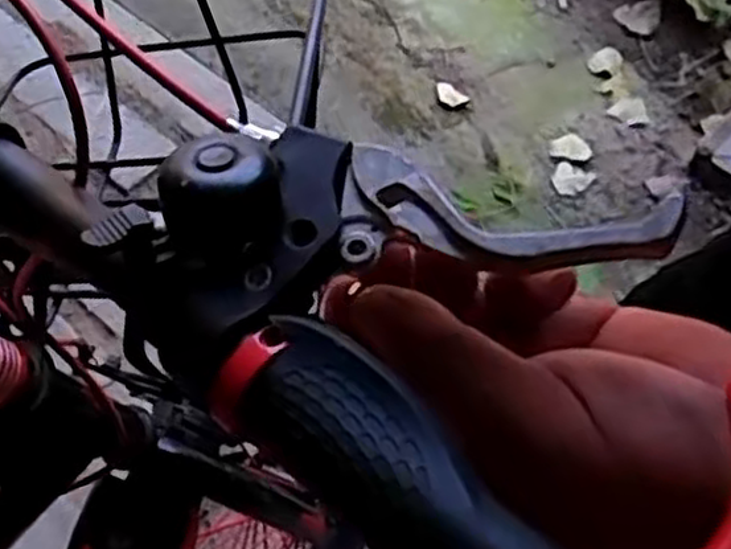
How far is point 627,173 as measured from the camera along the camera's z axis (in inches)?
57.95

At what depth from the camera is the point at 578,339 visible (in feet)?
0.970

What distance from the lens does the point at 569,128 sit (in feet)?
4.921

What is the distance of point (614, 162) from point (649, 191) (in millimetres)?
69

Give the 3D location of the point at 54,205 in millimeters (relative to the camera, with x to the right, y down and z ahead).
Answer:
(-112, -25, 304)

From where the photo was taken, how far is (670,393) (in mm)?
242

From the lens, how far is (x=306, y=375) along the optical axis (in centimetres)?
22.1

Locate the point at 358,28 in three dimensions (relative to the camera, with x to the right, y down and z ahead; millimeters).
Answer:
(-14, -427, 1534)

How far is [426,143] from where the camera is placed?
4.948 ft

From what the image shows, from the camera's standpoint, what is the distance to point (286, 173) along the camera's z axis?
0.835ft

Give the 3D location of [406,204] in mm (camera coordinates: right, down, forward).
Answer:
(10, -20, 248)

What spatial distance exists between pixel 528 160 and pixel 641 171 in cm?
16.3

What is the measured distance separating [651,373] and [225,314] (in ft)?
0.357

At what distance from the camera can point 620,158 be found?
4.851 ft

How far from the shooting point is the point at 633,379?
247 mm

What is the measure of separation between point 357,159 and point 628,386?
9.1 cm
